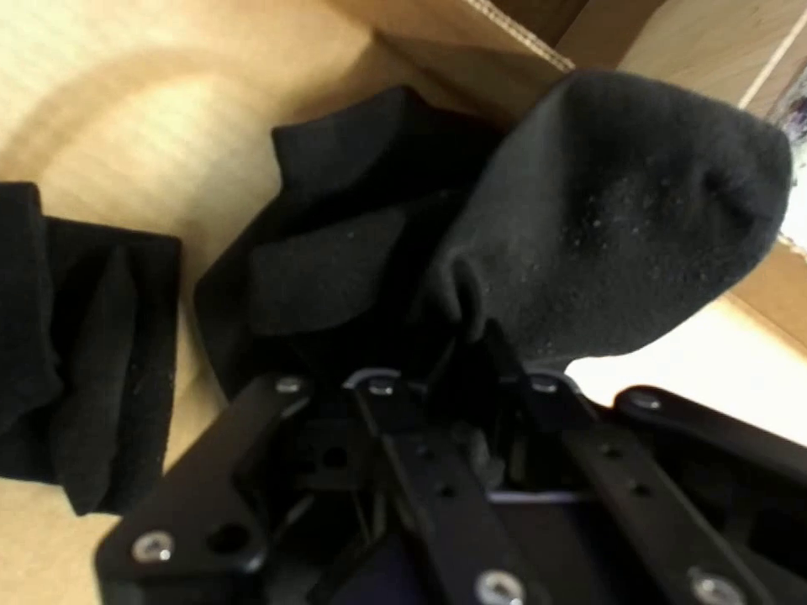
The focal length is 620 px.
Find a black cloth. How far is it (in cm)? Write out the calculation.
Position in the image: (416, 219)
Edge pixels: (226, 251), (786, 201)
Size in the image = √((786 - 226)² + (251 - 201)²) = 562 px
Actual size ≈ 14.2 cm
Depth = focal length × actual size / size in the image = 620 × 14.2 / 562 = 15.7 cm
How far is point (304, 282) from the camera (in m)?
0.16
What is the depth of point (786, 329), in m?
0.21
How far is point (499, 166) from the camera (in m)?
0.14
